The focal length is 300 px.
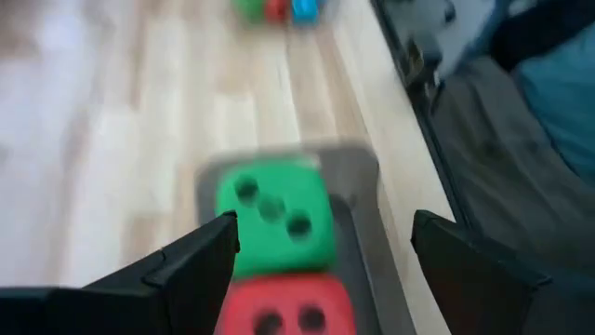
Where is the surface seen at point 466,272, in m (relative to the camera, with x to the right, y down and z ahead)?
(0.043, 0.027, 0.078)

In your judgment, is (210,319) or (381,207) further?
(381,207)

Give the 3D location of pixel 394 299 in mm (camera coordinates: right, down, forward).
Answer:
(83, 113, 264)

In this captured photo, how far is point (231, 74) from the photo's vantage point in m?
0.36

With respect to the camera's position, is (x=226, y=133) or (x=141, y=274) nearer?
(x=141, y=274)

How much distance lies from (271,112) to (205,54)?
12.1cm

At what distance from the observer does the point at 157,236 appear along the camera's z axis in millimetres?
271

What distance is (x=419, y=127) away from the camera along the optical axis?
351 millimetres

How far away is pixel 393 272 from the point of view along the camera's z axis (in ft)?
0.90

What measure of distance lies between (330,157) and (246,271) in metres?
0.17

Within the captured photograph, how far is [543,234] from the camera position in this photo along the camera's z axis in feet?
1.56

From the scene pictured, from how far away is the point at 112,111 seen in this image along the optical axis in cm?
32.8

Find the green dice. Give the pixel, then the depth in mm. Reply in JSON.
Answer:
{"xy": [271, 216], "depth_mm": 199}

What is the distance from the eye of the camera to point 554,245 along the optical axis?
471mm

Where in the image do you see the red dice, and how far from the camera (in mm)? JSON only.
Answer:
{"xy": [288, 307], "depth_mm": 178}

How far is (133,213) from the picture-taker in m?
0.28

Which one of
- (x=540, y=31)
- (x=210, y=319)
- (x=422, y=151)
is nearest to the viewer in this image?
(x=210, y=319)

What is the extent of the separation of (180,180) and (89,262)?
0.338 feet
